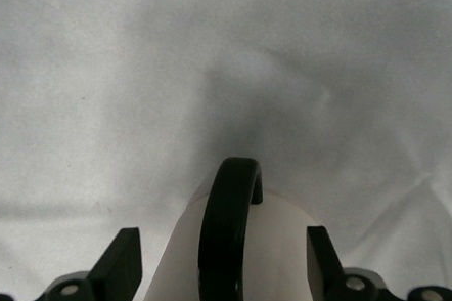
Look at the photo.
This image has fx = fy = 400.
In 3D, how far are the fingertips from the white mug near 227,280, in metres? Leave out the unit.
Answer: 0.038
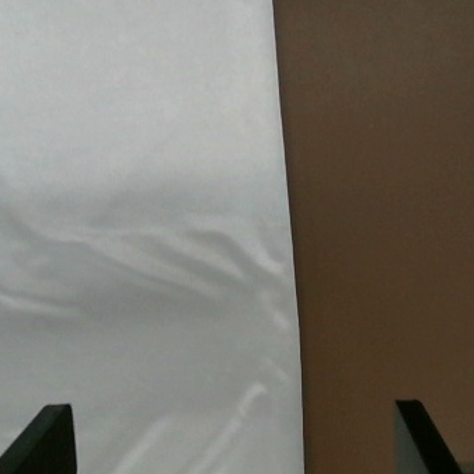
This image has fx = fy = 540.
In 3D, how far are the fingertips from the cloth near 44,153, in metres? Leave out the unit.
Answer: 0.398
